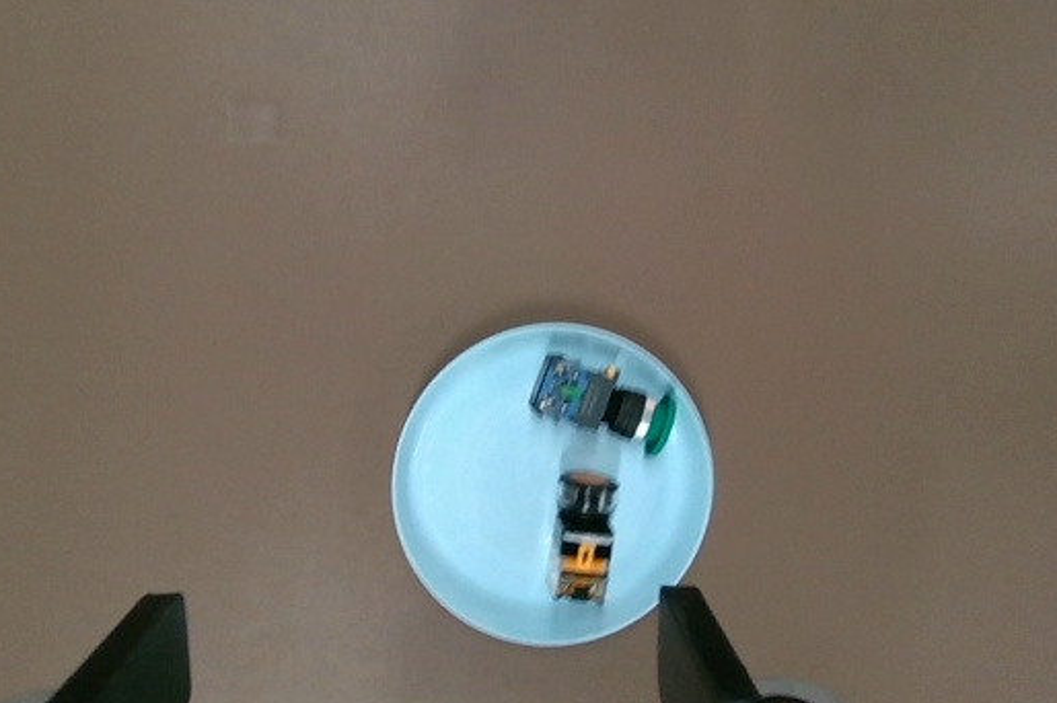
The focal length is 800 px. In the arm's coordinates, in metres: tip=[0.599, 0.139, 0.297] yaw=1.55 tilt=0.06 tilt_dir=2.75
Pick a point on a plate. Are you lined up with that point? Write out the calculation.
Plate: pixel (474, 500)
Going straight down, the gripper lands at: (449, 398)
Gap right in the image ~ 0.012 m
Gap up in the image ~ -0.060 m
Image right, in the arm's axes = (cos(yaw), sin(yaw)) = (cos(1.55), sin(1.55)) = (0.021, 1.000)
Image up, in the arm's axes = (-sin(yaw), cos(yaw)) = (-1.000, 0.021)
Move = gap right * image right + gap up * image up = 0.012 * (0.021, 1.000) + (-0.060) * (-1.000, 0.021) = (0.060, 0.011) m
Target = tip + move = (0.599, 0.139) + (0.060, 0.011) = (0.659, 0.150) m
Distance to move = sqrt(0.060**2 + 0.011**2) = 0.061 m
Lined up (within 0.02 m)? 0.061 >= 0.02, so no
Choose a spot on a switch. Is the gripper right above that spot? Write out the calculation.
Switch: pixel (587, 539)
Going straight down, the gripper lands at: (449, 398)
Gap right in the image ~ 0.073 m
Gap up in the image ~ -0.074 m
Image right, in the arm's axes = (cos(yaw), sin(yaw)) = (cos(1.55), sin(1.55)) = (0.021, 1.000)
Image up, in the arm's axes = (-sin(yaw), cos(yaw)) = (-1.000, 0.021)
Move = gap right * image right + gap up * image up = 0.073 * (0.021, 1.000) + (-0.074) * (-1.000, 0.021) = (0.076, 0.071) m
Target = tip + move = (0.599, 0.139) + (0.076, 0.071) = (0.675, 0.210) m
Distance to move = sqrt(0.076**2 + 0.071**2) = 0.104 m
Lined up (within 0.02 m)? 0.104 >= 0.02, so no
